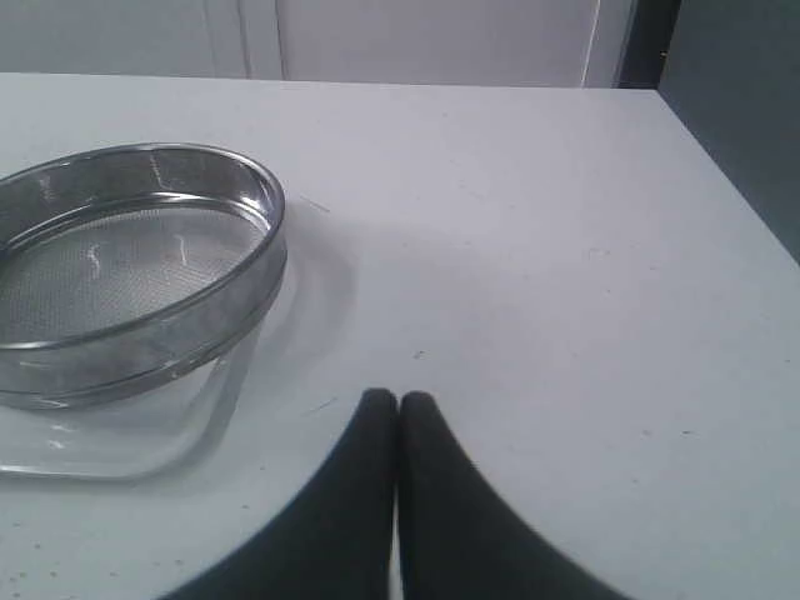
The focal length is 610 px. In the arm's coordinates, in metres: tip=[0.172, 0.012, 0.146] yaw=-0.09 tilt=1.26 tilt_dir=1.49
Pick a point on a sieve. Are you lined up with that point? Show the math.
Sieve: at (131, 270)
Where the gripper would land if lowered straight down: below the image
Offset right in the image ≈ -0.180 m
Offset up in the image ≈ 0.254 m
Image right, in the arm's axes = (cos(yaw), sin(yaw)) = (cos(-0.09), sin(-0.09)) = (0.996, -0.090)
Image up, in the arm's axes = (-sin(yaw), cos(yaw)) = (0.090, 0.996)
Move = offset right × image right + offset up × image up = -0.180 × (0.996, -0.090) + 0.254 × (0.090, 0.996) = (-0.156, 0.269) m
Target = tip + move = (0.172, 0.012) + (-0.156, 0.269) = (0.016, 0.281) m
Length of the move = √((-0.156)² + 0.269²) = 0.311 m
Lined up (within 0.02 m)? 0.311 ≥ 0.02, so no
